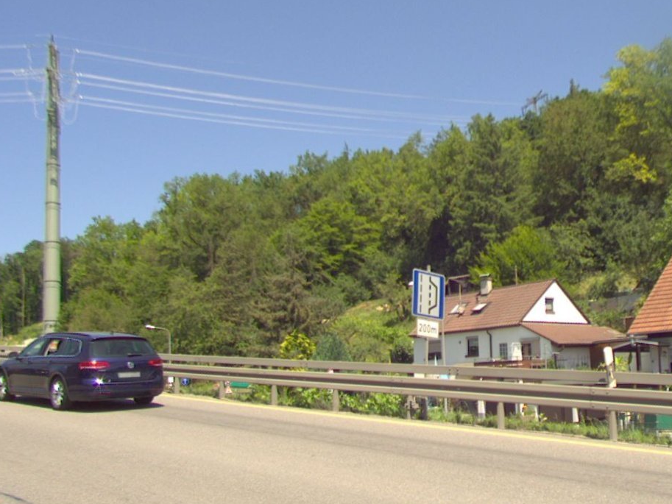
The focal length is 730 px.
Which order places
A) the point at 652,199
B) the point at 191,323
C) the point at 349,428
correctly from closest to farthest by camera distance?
the point at 349,428 → the point at 652,199 → the point at 191,323

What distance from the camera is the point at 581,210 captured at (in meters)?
72.3

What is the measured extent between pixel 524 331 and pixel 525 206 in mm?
26561

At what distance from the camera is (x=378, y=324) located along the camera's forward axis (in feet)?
250

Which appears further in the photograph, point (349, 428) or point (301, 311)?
point (301, 311)

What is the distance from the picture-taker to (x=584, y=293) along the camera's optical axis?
62.6 m

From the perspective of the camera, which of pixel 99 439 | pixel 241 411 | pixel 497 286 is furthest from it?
pixel 497 286

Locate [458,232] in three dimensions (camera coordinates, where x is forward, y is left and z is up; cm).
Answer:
(7081, -1199, 187)

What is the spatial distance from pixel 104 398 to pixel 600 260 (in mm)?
61085

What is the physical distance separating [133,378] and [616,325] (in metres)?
46.5

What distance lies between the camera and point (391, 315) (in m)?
75.5

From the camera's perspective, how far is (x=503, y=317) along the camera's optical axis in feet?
149

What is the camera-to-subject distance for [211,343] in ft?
263

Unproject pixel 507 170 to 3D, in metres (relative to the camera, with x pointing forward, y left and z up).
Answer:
(68.91, -16.35, 7.57)

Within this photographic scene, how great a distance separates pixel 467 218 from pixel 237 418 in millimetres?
57503

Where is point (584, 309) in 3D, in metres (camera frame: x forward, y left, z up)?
(56.02, -19.71, -4.34)

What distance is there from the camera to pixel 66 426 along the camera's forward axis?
1243cm

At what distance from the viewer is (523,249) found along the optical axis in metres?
57.5

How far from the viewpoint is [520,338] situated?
4355cm

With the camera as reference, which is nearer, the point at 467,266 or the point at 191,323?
the point at 467,266

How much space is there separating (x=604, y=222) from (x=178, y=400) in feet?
203

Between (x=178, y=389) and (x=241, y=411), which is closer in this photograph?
(x=178, y=389)

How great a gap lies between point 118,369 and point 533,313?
35.6m
